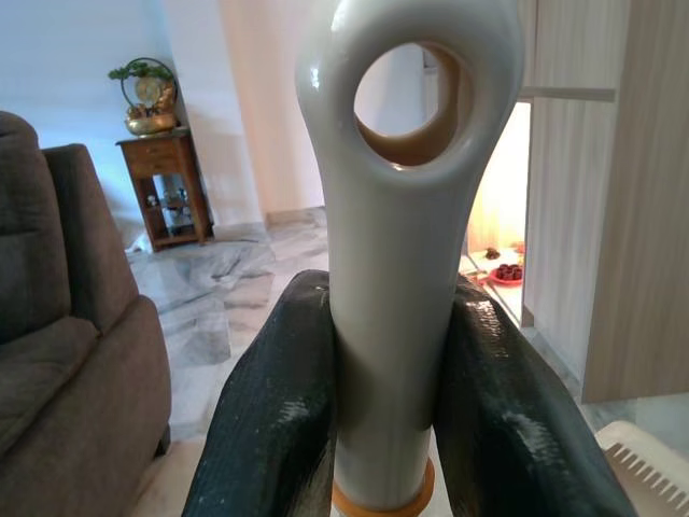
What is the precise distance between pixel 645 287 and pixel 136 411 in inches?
46.10

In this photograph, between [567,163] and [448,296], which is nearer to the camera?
[448,296]

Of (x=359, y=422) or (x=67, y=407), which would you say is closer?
(x=359, y=422)

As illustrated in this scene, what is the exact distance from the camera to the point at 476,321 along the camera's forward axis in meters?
0.07

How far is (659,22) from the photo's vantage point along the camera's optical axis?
0.81 m

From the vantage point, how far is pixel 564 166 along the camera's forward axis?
110.9 cm

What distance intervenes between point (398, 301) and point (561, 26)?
4.019 ft

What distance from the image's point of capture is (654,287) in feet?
3.34

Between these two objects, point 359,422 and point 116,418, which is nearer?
point 359,422

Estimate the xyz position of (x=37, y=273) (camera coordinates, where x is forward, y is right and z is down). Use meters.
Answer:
(0.797, -0.569, 0.031)

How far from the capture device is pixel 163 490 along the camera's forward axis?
3.517ft

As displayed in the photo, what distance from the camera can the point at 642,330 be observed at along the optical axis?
42.06 inches

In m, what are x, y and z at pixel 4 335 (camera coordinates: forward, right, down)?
(0.782, -0.615, 0.142)

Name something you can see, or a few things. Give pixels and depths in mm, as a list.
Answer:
- brush handle (399, 217): 61 mm

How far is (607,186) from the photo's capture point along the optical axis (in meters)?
0.93

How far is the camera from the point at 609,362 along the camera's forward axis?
110.7 centimetres

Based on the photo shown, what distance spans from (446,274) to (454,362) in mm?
16

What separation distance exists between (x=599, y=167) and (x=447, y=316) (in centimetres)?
105.6
